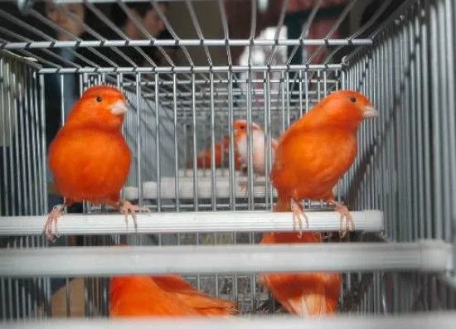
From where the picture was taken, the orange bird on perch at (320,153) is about 56.0 cm away.
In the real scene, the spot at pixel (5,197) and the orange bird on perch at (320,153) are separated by 21.9 cm, point to point.
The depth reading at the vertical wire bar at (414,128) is 49.3 cm.
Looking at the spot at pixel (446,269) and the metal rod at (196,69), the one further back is the metal rod at (196,69).
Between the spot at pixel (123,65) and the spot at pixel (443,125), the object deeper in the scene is the spot at pixel (123,65).
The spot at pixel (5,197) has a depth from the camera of 59.4 cm.
